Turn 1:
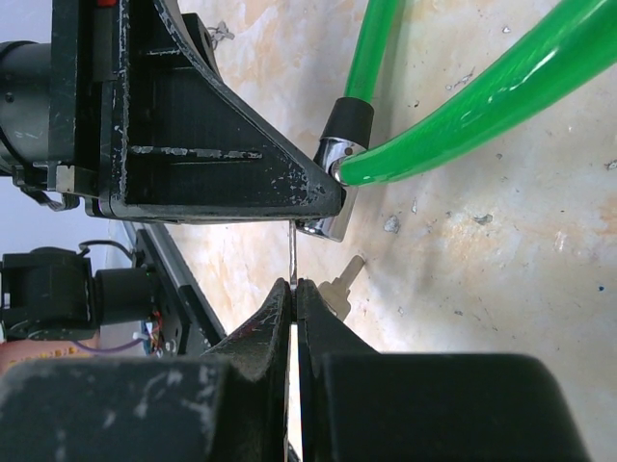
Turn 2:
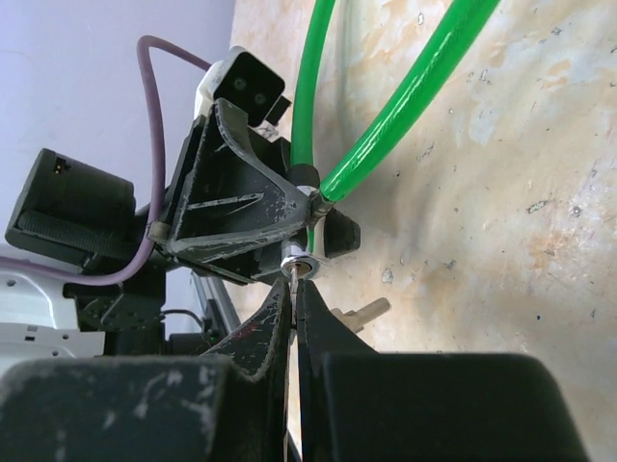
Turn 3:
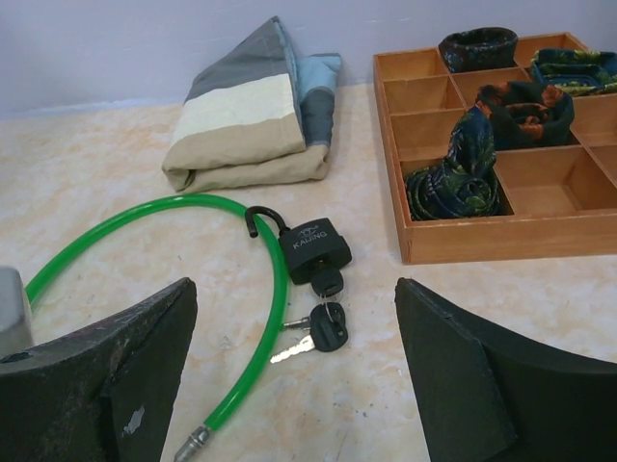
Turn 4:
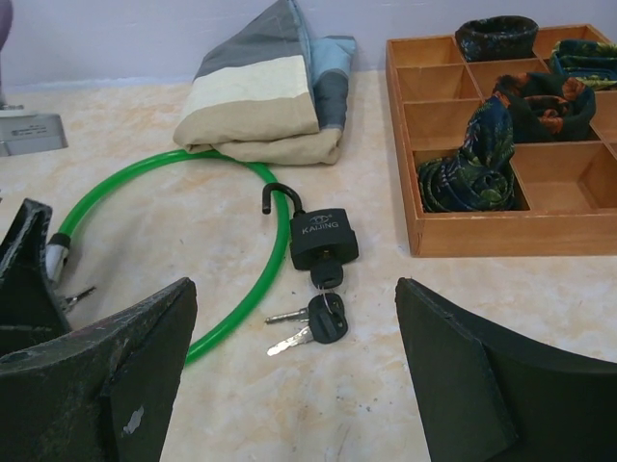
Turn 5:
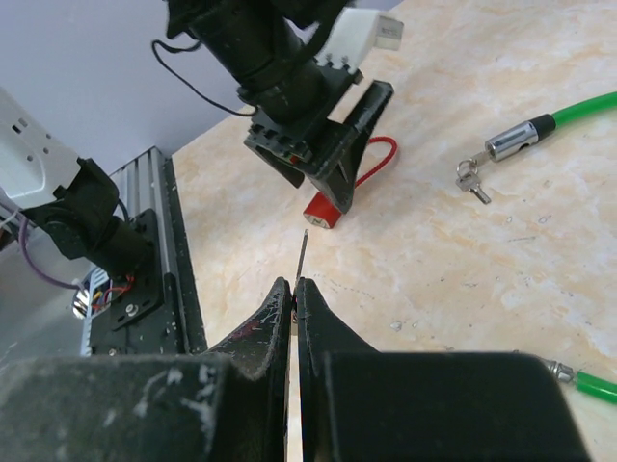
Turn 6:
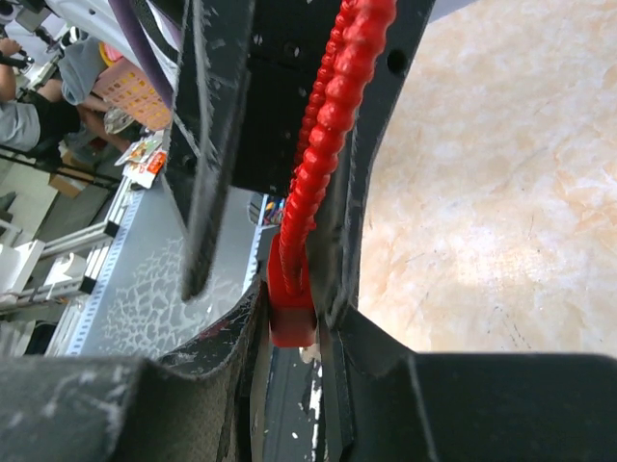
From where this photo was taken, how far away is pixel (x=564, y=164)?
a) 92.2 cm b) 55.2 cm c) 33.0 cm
c)
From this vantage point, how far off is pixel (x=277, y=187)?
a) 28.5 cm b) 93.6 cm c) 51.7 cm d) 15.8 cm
d)
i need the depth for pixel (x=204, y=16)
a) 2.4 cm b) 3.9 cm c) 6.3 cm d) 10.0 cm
d)
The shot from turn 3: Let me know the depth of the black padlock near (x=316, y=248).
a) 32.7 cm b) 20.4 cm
a)
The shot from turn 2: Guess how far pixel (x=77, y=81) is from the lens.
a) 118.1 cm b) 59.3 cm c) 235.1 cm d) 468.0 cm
b)
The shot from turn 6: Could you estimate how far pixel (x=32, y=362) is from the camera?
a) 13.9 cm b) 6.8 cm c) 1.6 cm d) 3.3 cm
d)
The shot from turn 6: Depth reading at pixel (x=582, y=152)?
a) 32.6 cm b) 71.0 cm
a)
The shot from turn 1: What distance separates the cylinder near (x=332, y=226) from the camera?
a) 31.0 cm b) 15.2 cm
b)
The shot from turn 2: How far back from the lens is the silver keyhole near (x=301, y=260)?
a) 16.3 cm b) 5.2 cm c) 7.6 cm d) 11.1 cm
a)
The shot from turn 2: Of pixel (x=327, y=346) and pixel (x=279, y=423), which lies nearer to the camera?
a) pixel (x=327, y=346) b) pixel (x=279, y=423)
b)
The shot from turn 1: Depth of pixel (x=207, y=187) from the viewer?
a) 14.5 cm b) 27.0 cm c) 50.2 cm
a)
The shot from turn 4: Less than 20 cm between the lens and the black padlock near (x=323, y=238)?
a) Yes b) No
b)
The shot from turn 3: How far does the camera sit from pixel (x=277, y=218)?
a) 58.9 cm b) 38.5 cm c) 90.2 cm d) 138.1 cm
b)
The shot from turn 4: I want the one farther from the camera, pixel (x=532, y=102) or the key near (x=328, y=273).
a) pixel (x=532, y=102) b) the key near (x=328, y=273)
a)
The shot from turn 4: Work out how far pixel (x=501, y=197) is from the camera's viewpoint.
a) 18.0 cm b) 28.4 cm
b)
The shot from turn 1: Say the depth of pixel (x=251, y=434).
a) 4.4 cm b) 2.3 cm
a)
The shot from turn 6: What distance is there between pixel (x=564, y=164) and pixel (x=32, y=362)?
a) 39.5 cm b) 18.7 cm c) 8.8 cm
a)
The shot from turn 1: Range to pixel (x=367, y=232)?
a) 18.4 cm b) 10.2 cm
a)
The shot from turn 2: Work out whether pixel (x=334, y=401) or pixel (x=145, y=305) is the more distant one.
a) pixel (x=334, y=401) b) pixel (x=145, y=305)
b)
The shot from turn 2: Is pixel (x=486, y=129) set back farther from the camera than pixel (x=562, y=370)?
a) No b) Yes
b)
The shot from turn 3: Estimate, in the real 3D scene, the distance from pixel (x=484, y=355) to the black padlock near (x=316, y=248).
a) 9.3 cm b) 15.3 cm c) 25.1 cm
c)
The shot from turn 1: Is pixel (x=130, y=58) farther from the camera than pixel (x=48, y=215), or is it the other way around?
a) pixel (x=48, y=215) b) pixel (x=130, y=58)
a)
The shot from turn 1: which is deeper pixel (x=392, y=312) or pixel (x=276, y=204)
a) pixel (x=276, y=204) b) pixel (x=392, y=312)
b)
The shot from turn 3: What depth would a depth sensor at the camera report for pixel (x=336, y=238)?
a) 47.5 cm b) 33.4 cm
b)
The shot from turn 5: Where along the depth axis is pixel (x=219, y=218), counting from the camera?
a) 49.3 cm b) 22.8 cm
a)
